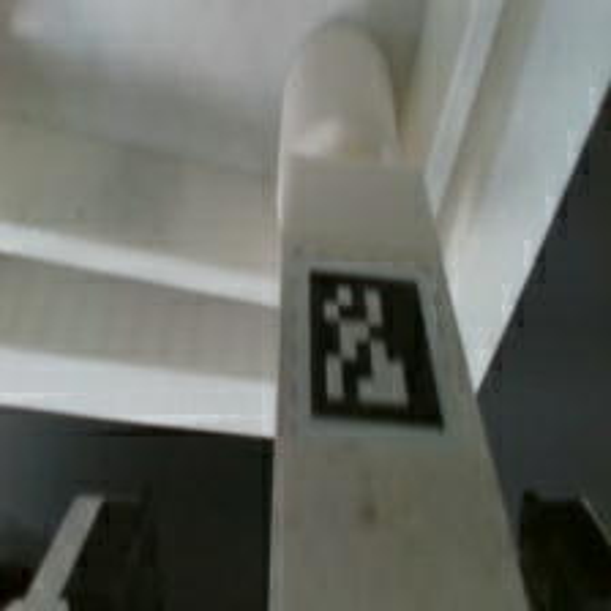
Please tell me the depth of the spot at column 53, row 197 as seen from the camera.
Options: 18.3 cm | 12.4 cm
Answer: 12.4 cm
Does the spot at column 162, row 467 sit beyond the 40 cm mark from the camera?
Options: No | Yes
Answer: No
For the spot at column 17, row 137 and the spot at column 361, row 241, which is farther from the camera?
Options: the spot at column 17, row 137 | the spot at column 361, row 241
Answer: the spot at column 17, row 137
